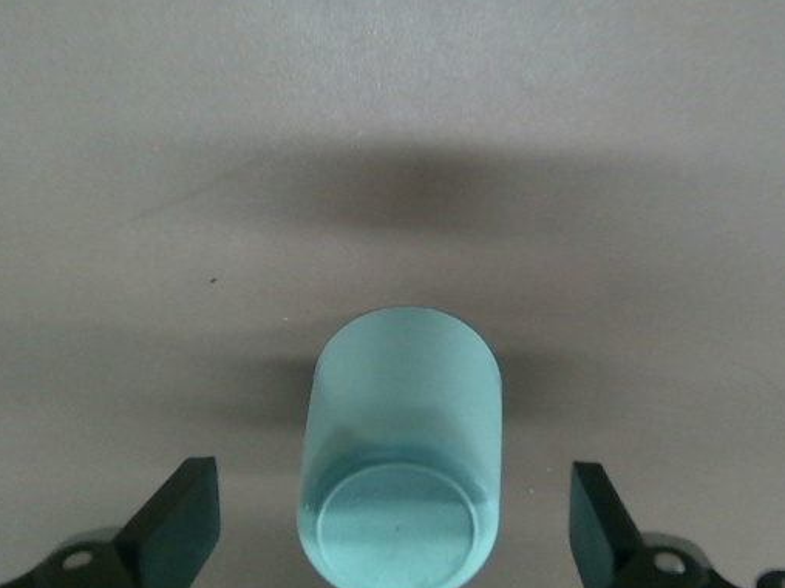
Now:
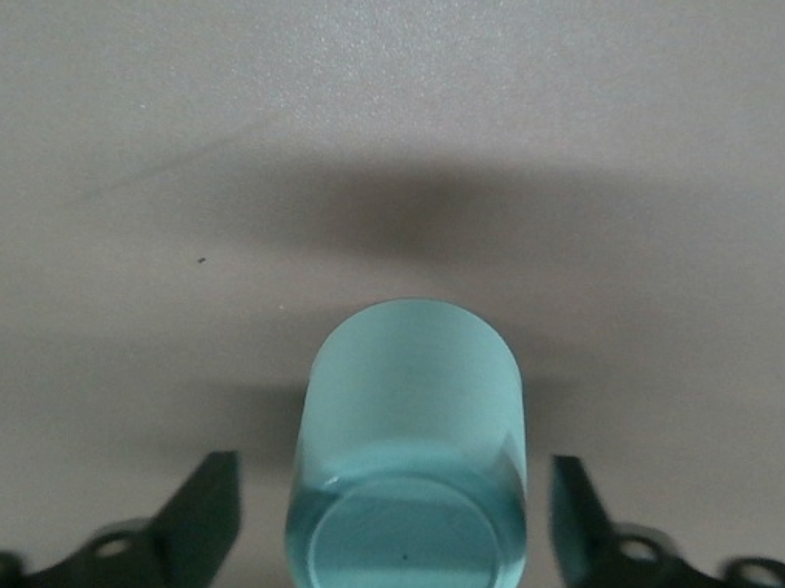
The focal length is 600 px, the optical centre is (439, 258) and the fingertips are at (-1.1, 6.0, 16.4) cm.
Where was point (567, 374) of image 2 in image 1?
[545, 350]
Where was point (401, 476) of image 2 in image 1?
[393, 464]
